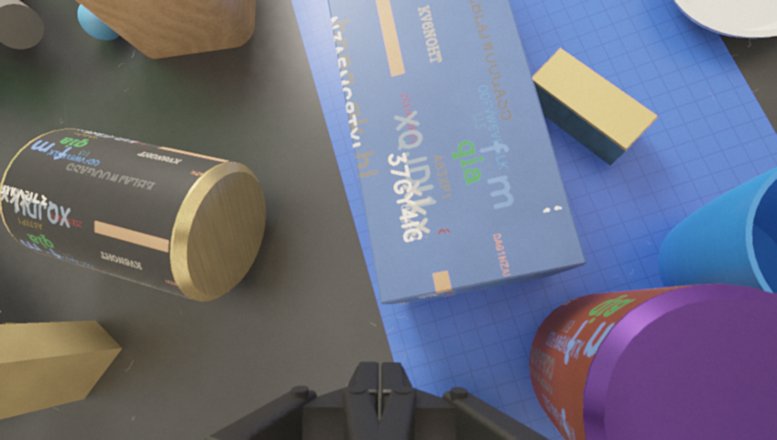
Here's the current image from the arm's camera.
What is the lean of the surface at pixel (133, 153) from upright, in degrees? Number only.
45
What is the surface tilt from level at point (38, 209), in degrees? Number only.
20
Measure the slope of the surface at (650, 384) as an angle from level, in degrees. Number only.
0
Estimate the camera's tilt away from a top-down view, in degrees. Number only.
15
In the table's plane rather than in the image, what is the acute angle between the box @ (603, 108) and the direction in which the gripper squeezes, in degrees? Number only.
44
